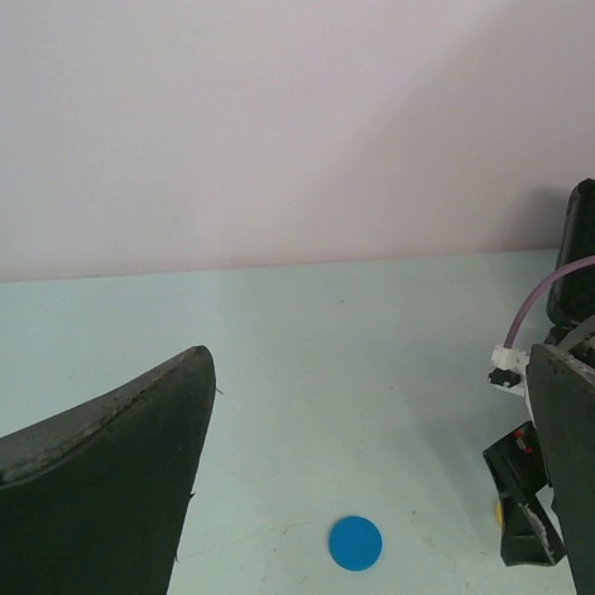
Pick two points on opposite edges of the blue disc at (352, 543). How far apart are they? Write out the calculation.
Physical size ~ 5.1 cm
Opposite edges: (327, 543), (382, 543)
Apparent size = 382 - 327 = 55 px
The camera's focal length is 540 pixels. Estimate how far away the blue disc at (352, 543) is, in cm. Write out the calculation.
Distance = focal length * physical size / apparent size = 540 * 5.1 / 55 = 50.1 cm
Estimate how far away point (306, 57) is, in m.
0.617
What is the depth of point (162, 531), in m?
0.113
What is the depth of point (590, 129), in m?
0.799
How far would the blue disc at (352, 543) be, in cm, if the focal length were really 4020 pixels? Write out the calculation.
Distance = focal length * physical size / apparent size = 4020 * 5.1 / 55 = 372.8 cm
